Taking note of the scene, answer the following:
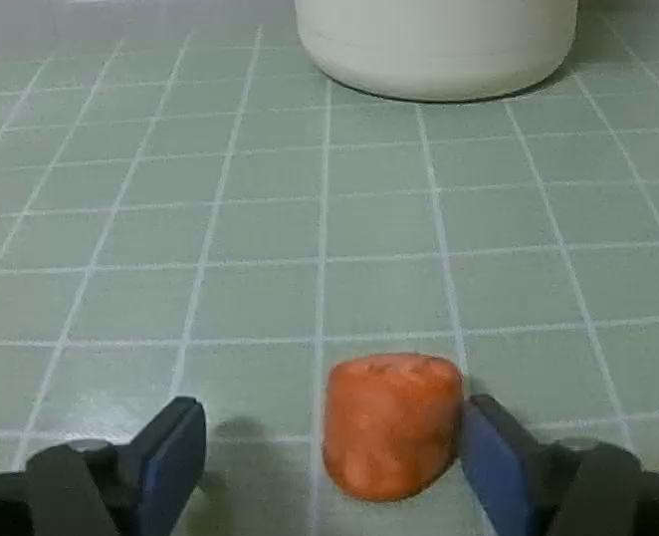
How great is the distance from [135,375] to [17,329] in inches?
1.81

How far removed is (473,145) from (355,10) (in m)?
0.072

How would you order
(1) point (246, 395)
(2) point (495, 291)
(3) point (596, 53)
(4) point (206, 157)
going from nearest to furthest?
1. (1) point (246, 395)
2. (2) point (495, 291)
3. (4) point (206, 157)
4. (3) point (596, 53)

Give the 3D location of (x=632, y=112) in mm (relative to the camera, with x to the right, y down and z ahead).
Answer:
(126, -64, 286)

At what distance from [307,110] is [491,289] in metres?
0.131

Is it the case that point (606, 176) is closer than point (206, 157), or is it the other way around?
point (606, 176)

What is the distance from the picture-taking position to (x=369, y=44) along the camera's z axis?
0.287 meters

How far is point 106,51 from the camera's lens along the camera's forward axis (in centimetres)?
37.5

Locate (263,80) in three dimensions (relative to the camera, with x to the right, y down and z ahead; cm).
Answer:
(-3.0, -8.5, 32.8)

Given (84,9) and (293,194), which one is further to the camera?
(84,9)

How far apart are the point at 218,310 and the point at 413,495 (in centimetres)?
8.2

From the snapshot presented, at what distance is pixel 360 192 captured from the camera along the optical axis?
9.85 inches

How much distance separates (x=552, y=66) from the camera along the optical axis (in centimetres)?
30.1

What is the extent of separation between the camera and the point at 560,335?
191 millimetres

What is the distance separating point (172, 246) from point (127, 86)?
136mm

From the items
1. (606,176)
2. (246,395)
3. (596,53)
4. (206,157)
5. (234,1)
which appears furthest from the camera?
(234,1)

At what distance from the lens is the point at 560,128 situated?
27.7cm

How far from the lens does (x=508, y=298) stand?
8.05 inches

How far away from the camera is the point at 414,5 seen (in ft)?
0.885

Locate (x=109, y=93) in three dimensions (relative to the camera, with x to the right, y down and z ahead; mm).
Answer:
(-103, -81, 330)

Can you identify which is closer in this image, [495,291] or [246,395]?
[246,395]

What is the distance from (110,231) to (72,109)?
0.108 meters

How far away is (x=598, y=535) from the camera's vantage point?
0.236 feet
